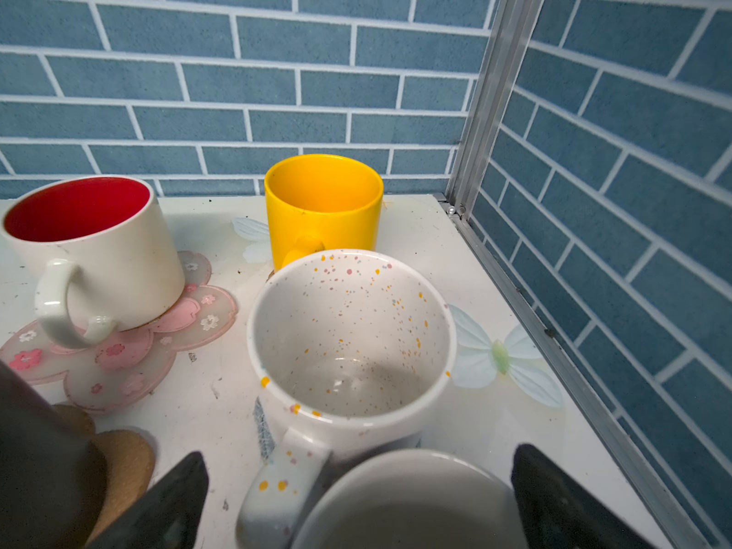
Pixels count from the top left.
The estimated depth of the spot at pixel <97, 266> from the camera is 18.7 cm.
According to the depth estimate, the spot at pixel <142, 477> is 16.1 cm from the camera.
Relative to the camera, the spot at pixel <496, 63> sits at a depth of 38.8 cm.
